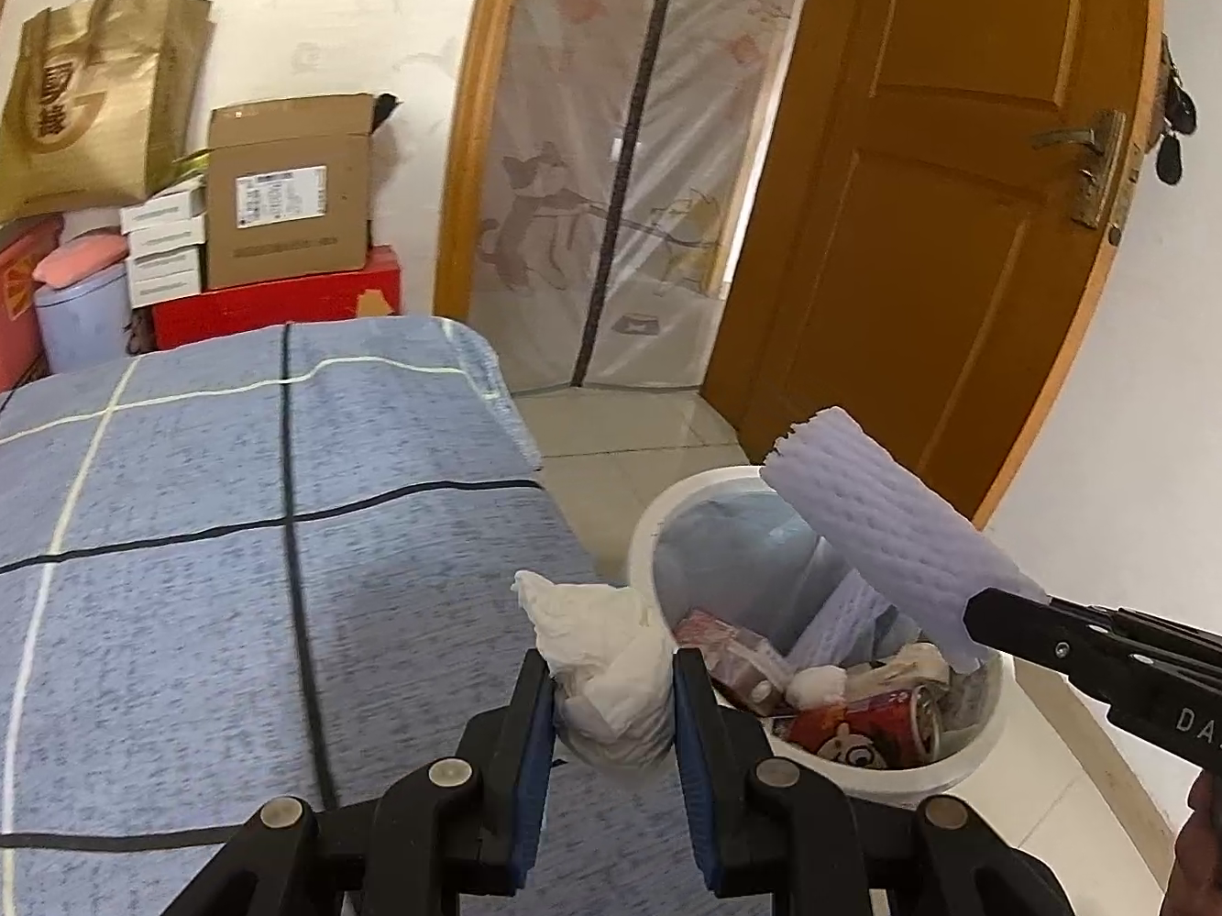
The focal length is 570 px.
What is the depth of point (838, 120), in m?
0.957
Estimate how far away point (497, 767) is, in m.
0.080
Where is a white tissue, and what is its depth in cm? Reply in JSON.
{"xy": [605, 644], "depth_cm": 10.5}
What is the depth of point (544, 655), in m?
0.105
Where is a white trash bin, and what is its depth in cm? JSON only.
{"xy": [738, 557], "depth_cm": 38.7}
